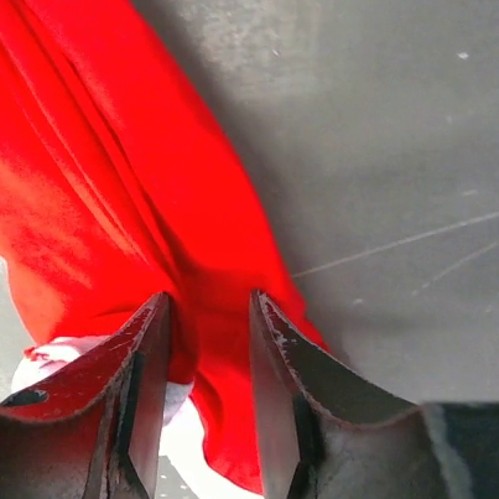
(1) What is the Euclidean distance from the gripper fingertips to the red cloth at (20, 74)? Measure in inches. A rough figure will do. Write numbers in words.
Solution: three inches
